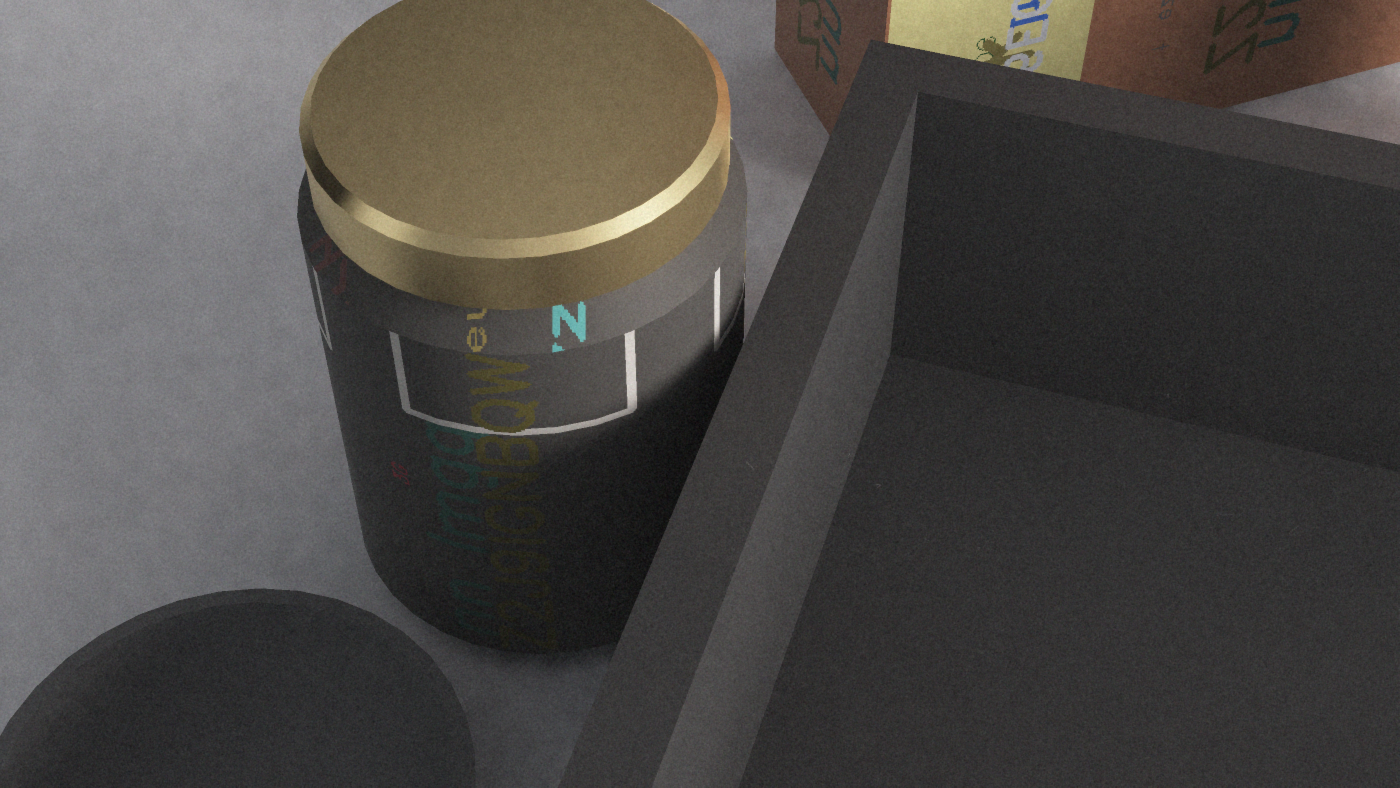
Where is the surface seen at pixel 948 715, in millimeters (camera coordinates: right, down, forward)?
(45, 59, 364)

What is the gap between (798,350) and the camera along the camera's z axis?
0.326 meters

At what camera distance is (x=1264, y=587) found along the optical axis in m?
0.383

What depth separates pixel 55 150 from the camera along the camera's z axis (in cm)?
47.1

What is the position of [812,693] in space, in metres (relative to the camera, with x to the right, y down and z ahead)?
(0.021, 0.055, 0.367)

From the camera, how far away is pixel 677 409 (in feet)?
1.093

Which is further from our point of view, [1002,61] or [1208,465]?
[1002,61]

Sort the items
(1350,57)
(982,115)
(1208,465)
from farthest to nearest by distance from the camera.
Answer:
(1350,57) > (1208,465) > (982,115)

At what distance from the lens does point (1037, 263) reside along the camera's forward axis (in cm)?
39.1

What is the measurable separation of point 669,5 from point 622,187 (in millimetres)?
215

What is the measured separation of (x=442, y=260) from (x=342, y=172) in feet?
0.075

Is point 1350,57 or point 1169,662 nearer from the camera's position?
point 1169,662

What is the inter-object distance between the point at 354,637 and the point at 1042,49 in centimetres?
20.4

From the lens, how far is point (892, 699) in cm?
36.6

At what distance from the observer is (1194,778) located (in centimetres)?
35.5

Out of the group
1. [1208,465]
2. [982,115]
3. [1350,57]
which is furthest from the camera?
[1350,57]

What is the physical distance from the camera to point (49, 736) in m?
0.339

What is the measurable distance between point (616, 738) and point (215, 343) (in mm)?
188

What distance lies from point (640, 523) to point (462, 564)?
0.033 meters

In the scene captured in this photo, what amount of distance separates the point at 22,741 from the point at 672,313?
0.431ft

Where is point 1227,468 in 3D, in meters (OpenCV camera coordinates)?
(0.107, 0.015, 0.402)

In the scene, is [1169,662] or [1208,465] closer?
[1169,662]

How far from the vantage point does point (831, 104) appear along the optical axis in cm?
46.6
